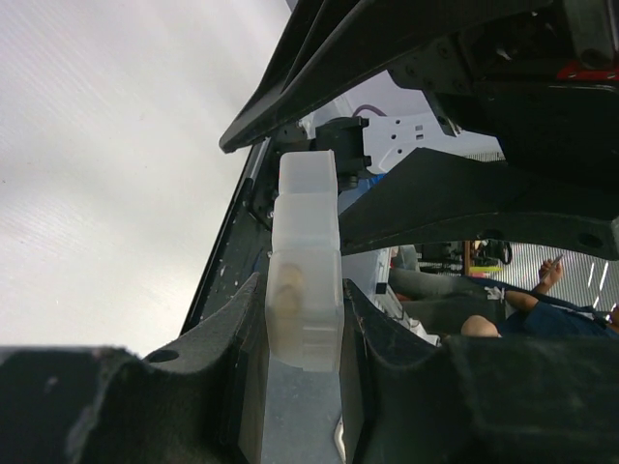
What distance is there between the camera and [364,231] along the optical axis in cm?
17.6

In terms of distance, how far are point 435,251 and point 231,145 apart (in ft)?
12.39

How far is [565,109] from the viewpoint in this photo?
11.0 centimetres

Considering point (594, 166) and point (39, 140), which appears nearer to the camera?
point (594, 166)

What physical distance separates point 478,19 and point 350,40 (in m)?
0.03

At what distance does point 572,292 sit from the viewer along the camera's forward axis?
2.88m

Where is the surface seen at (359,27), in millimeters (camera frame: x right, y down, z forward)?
(13, -57, 104)

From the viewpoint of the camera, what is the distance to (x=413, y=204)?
16.8 cm

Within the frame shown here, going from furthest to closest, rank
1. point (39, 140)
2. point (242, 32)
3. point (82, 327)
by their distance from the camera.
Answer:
point (242, 32) → point (82, 327) → point (39, 140)

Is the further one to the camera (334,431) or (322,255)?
(334,431)

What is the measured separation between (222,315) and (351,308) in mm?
34

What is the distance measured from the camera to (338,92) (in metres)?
0.12

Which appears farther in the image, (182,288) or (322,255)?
(182,288)

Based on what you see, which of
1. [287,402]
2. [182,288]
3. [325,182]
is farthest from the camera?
[287,402]

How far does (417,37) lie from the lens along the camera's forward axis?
10.0 centimetres

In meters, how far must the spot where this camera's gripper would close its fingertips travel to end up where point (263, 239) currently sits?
0.37

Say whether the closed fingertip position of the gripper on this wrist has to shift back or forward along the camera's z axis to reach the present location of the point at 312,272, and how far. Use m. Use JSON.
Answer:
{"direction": "back", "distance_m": 0.030}

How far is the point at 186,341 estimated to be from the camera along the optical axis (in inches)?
3.16

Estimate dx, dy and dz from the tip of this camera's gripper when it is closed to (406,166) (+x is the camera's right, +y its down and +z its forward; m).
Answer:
(0.051, -0.052, 0.039)

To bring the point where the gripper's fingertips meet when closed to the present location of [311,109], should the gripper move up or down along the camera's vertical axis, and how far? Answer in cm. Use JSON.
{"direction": "up", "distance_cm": 6.0}

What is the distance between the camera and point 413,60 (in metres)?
0.15

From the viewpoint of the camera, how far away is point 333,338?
0.11m

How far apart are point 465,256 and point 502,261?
47.0cm

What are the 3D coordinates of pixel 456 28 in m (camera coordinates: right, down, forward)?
(0.037, -0.051, 0.094)

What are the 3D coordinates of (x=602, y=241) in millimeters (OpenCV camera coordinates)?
(95, 2, 122)

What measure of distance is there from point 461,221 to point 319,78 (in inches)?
3.09

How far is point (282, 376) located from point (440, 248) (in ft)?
11.17
